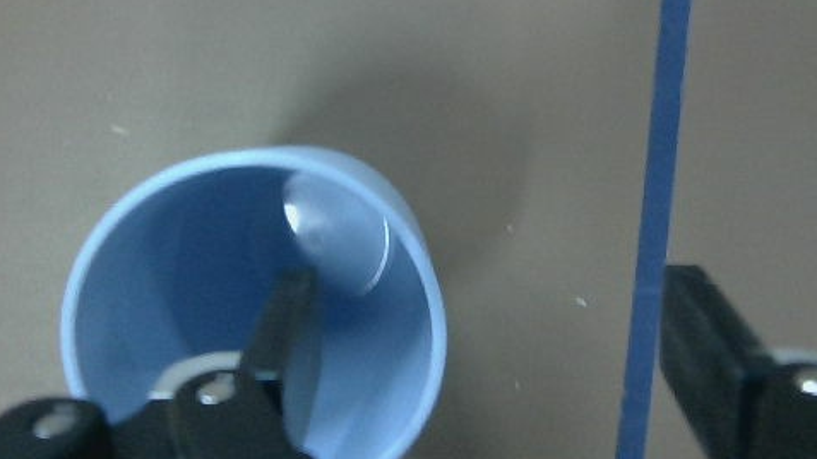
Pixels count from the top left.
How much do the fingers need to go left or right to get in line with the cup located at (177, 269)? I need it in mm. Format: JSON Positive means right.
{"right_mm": -79}
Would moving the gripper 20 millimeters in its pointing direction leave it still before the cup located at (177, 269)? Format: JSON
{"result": true}
